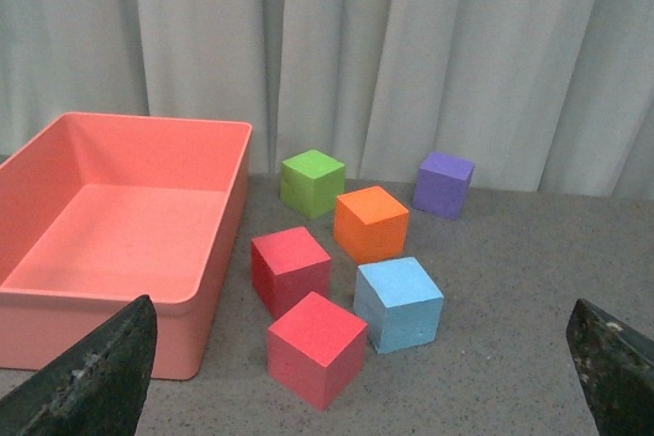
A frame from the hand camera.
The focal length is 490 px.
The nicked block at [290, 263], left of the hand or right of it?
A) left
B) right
A
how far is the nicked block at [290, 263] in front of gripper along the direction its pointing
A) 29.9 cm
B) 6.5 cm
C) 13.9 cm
A
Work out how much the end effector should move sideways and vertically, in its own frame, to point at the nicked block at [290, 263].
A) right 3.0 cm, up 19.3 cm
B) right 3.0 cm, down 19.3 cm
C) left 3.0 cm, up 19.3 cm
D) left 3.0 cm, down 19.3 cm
D
